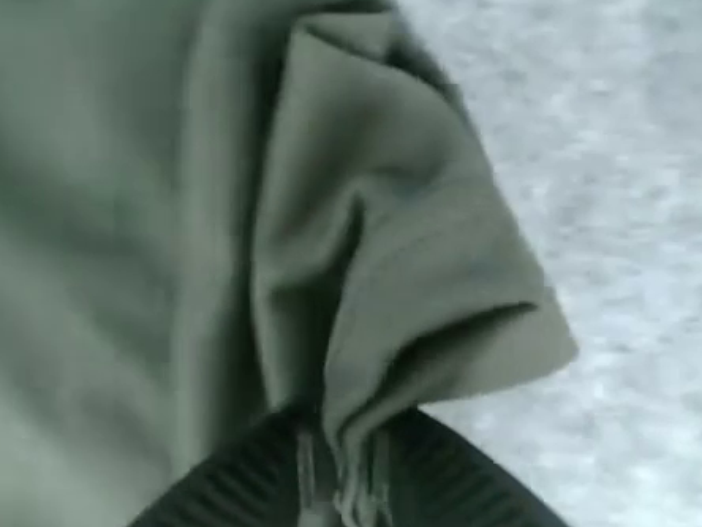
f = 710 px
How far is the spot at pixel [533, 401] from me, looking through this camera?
Roughly 5.3 inches
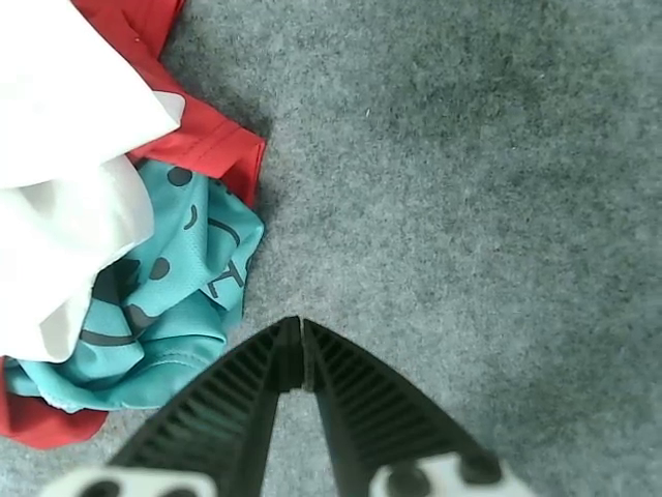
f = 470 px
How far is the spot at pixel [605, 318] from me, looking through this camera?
Roughly 9.1 inches
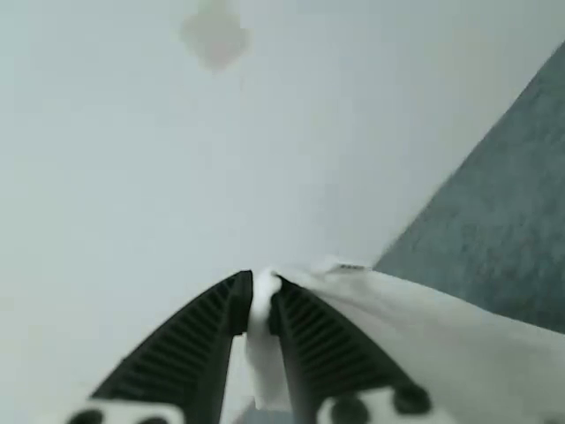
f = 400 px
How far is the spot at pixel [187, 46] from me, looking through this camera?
Roughly 16.6 inches
